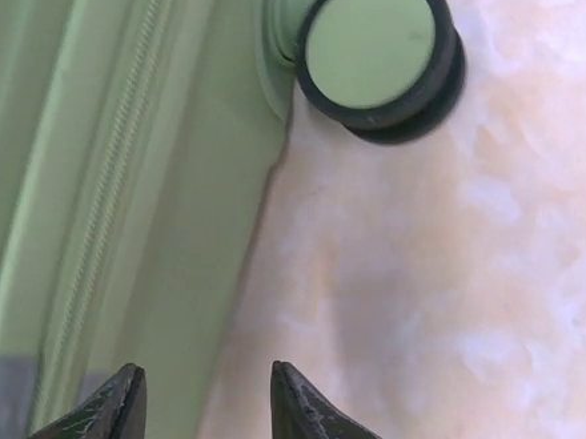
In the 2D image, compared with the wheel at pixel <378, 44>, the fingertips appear lower.
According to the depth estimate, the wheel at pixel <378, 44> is 8 inches from the camera.
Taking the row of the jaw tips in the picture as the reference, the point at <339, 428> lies below it.
